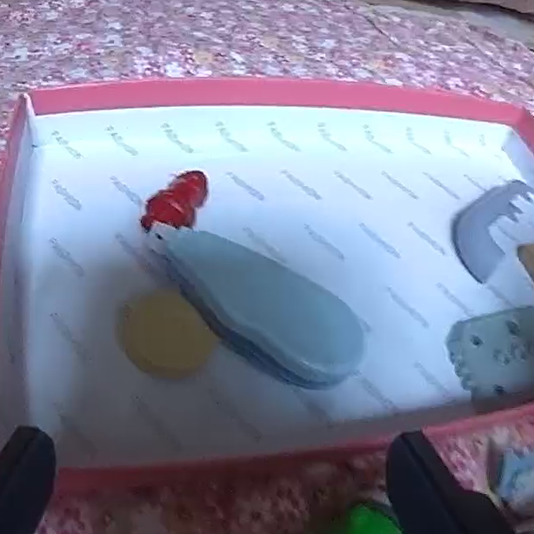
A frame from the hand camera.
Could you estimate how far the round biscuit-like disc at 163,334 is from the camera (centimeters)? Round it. 18 centimeters.
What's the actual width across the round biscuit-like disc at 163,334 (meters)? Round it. 0.03 meters.
